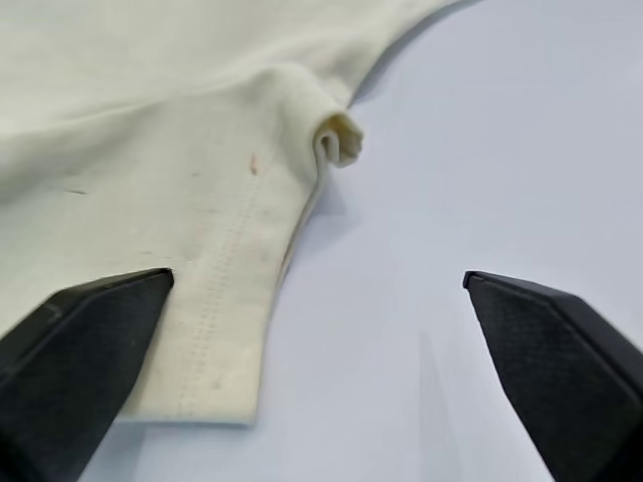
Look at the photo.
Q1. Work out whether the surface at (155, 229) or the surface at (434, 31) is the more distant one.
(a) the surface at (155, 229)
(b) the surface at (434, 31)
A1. (b) the surface at (434, 31)

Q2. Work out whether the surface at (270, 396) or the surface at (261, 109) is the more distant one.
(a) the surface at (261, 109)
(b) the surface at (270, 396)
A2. (a) the surface at (261, 109)

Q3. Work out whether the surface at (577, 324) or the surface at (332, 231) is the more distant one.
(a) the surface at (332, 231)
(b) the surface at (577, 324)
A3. (a) the surface at (332, 231)

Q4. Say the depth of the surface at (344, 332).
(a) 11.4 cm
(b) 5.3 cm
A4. (a) 11.4 cm

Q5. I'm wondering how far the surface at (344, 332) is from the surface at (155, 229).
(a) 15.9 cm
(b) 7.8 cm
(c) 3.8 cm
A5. (b) 7.8 cm

